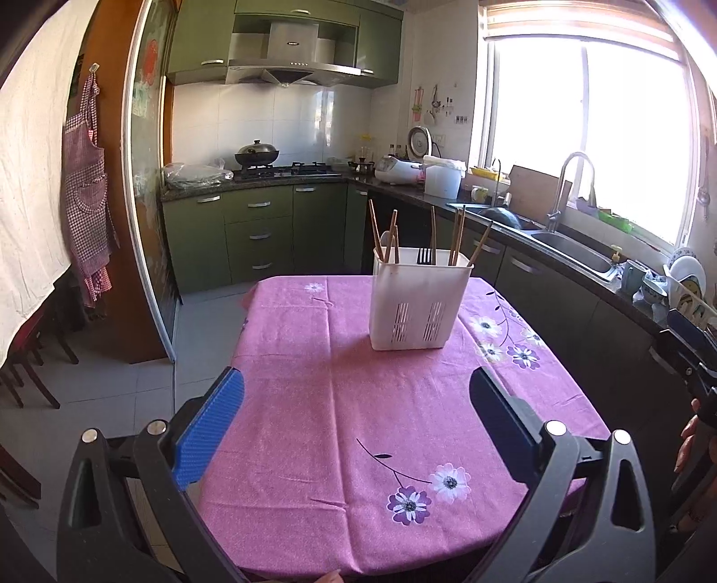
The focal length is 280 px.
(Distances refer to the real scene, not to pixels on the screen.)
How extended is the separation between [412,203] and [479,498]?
127.0cm

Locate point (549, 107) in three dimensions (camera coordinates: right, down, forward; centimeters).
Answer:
(111.3, -107.3, 101.2)

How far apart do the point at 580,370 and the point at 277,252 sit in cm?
186.6

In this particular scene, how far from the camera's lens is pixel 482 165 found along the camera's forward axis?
61.49 inches

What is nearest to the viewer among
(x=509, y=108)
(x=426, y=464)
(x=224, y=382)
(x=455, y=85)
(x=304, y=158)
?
(x=224, y=382)

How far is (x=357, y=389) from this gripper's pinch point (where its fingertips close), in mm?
261

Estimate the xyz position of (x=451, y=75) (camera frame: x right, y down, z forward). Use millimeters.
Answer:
(662, -1517, 1385)

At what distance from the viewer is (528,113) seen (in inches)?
45.49

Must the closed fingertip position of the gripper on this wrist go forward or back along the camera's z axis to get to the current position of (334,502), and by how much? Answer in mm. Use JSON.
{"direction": "forward", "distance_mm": 96}

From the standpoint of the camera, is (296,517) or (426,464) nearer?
(296,517)

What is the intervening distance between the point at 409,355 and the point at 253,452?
28.2cm

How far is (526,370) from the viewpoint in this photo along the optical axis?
41.0 centimetres

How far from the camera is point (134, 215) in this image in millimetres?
843

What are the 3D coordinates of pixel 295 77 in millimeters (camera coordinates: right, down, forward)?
(-441, -1580, 1522)

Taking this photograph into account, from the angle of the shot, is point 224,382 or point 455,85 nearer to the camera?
point 224,382

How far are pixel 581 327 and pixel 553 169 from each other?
103.3 centimetres

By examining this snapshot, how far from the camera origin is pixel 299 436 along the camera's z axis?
29.7 cm

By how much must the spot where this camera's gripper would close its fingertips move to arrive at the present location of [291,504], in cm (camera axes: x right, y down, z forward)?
(-6.6, 18.4, 8.9)

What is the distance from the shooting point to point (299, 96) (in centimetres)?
182.5

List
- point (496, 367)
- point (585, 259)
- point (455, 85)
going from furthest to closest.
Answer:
point (455, 85) → point (585, 259) → point (496, 367)

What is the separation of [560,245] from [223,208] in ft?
6.19

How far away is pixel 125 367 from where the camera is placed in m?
1.12

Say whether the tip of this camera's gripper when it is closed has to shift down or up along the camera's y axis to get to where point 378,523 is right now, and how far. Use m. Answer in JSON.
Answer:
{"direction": "down", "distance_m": 0.198}

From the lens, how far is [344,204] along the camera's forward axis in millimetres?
1935

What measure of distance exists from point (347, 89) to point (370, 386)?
2.51 meters

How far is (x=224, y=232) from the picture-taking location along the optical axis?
162.4 centimetres

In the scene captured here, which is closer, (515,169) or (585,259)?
(585,259)
